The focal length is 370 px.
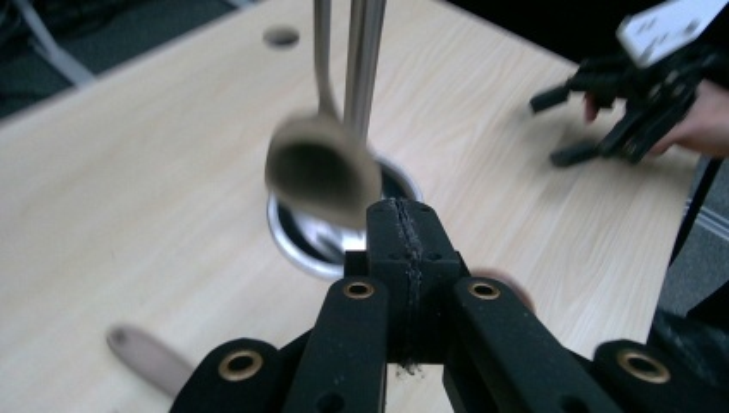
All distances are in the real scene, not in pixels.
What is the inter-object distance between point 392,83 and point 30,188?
1.290 feet

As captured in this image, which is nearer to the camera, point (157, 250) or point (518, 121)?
point (157, 250)

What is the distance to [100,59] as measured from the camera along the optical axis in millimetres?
1448

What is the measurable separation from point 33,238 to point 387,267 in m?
0.37

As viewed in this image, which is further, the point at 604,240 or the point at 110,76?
the point at 110,76

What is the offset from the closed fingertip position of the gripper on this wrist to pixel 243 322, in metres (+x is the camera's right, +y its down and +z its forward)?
(-0.104, 0.083, 0.176)

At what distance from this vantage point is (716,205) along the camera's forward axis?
4.192 ft

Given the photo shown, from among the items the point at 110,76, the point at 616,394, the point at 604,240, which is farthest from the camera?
the point at 110,76

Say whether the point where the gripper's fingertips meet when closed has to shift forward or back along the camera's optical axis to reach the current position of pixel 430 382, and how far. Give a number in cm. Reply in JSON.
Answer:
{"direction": "forward", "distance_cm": 16.6}

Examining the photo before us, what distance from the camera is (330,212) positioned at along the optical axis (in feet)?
0.81

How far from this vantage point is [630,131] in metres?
0.34

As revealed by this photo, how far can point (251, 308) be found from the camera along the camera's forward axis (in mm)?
296

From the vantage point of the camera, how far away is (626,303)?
1.102ft

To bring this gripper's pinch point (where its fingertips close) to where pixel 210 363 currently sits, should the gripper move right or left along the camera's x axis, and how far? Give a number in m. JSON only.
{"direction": "left", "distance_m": 0.033}

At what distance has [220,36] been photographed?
490 millimetres

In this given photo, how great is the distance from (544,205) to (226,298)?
0.32 metres

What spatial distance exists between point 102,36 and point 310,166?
1.78 meters

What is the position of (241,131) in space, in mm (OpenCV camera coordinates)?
(-133, -81, 403)

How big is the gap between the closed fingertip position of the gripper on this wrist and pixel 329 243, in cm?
22.6

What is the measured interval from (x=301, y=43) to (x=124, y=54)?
1369 mm

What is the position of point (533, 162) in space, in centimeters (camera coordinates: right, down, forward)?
(19.1, -5.0, 42.1)

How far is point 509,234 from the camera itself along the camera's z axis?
0.36 m

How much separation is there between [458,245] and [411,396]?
140 mm

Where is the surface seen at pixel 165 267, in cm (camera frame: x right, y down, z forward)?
(-16.5, 5.0, 30.8)

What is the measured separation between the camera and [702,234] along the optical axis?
3.974 feet

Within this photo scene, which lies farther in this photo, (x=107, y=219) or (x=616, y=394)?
(x=107, y=219)

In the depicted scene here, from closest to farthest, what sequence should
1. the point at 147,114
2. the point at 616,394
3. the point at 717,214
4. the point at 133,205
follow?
the point at 616,394 < the point at 133,205 < the point at 147,114 < the point at 717,214
